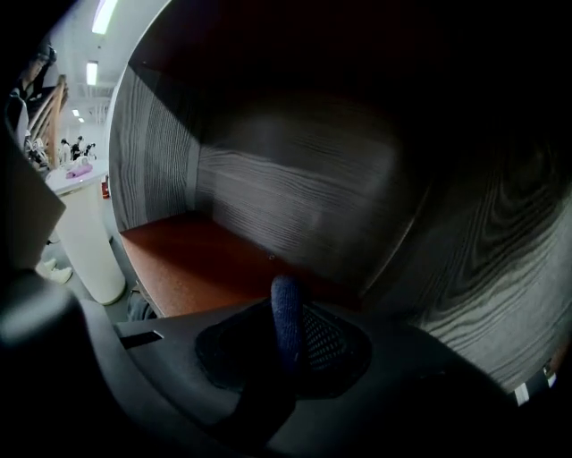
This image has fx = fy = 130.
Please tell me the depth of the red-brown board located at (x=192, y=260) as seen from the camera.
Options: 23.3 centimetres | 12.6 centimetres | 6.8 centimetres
12.6 centimetres
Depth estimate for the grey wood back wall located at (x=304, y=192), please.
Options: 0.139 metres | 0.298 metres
0.139 metres
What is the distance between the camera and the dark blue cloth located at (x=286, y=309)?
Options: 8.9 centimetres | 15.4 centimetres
8.9 centimetres
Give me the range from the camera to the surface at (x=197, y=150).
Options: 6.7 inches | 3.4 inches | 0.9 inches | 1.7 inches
6.7 inches
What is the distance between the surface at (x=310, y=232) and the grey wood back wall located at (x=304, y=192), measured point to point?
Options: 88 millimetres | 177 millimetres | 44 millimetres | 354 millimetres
44 millimetres
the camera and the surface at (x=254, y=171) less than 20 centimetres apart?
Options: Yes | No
Yes
